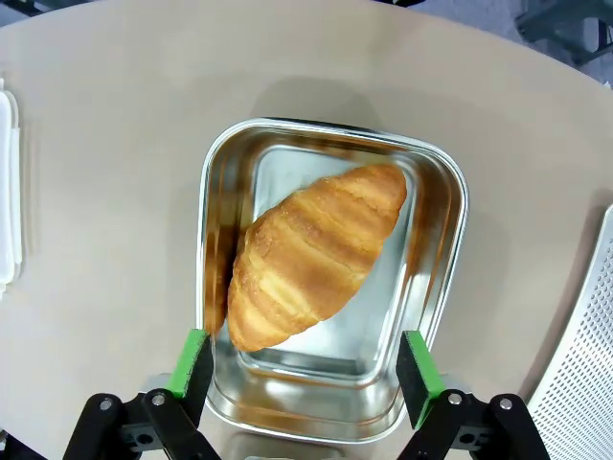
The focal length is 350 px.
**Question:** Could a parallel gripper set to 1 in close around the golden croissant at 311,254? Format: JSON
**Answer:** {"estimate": false}

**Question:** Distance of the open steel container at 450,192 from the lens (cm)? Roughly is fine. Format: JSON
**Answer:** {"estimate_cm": 16}

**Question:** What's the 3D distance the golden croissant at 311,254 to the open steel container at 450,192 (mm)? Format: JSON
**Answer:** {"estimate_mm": 76}

